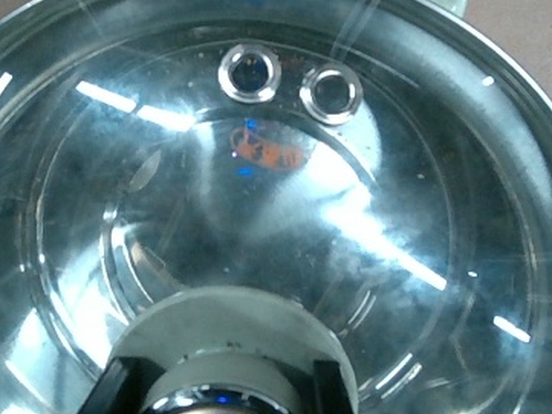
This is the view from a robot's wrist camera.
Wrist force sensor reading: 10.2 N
1. Determine whether pixel (68, 60) is positioned farther from the camera than pixel (398, 316). Reply YES or NO.
NO
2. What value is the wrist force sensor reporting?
10.2 N
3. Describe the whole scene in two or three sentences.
A large, shiny, round surface fills most of the view, covered in bright reflections and with a faded orange marking. Two small silvery rings sit next to each other near the top. A pale rounded part with dark pieces on either side, probably the gripper, comes in from the bottom edge.
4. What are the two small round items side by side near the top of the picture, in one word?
Rings
5. The point near (227, 167) and pixel (68, 60): distance? [centimetres]
5.8 centimeters
